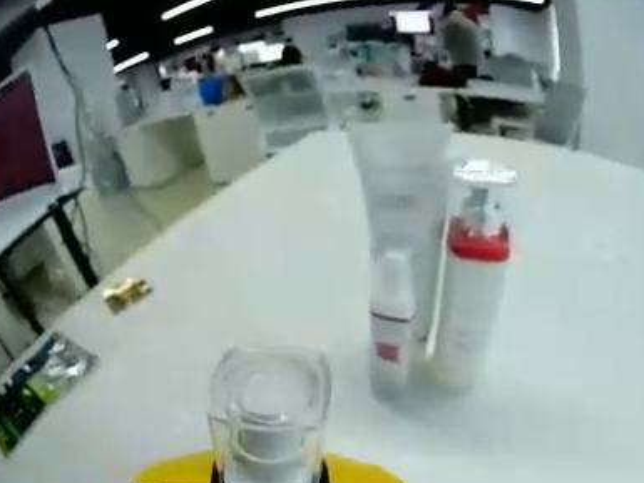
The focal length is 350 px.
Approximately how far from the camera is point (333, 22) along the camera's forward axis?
4.183 metres

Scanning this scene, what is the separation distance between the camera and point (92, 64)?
3.213m

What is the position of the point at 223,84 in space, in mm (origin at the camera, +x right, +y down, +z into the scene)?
(-741, -1297, 2590)

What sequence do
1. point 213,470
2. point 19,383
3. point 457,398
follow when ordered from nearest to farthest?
1. point 213,470
2. point 457,398
3. point 19,383

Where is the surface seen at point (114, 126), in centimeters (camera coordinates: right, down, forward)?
(-221.0, -137.4, 329.7)

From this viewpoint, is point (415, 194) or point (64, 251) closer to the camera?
point (415, 194)

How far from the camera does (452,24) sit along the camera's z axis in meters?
3.146

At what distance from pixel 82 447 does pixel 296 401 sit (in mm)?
277

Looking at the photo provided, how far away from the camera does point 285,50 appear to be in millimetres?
4335

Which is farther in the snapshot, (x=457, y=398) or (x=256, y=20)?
(x=256, y=20)

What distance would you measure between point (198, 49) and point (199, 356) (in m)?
5.175

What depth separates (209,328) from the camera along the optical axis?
33.9cm

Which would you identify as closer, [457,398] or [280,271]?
[457,398]

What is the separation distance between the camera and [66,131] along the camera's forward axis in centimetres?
312.6

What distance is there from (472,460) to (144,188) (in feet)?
12.064

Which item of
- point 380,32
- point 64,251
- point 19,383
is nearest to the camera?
point 19,383

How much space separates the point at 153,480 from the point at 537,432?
254mm

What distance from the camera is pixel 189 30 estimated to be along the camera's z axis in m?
4.147

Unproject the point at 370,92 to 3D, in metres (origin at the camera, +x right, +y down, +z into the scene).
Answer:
(0.339, -0.981, 2.178)

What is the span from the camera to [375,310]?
213mm

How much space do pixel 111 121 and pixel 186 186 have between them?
54.85 inches

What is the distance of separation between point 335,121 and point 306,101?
0.610 ft

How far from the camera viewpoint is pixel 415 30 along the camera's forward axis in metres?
3.967
